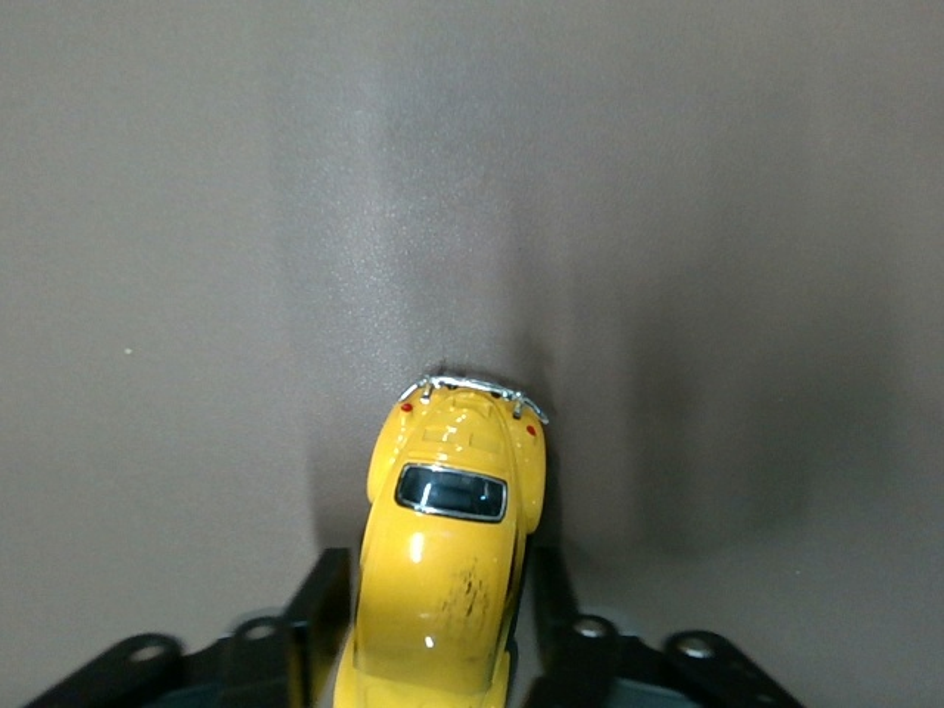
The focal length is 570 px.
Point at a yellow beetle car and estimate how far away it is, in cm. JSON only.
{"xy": [457, 463], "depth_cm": 12.8}
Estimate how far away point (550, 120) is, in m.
0.137
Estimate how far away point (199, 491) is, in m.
0.157
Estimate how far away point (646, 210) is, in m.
0.138
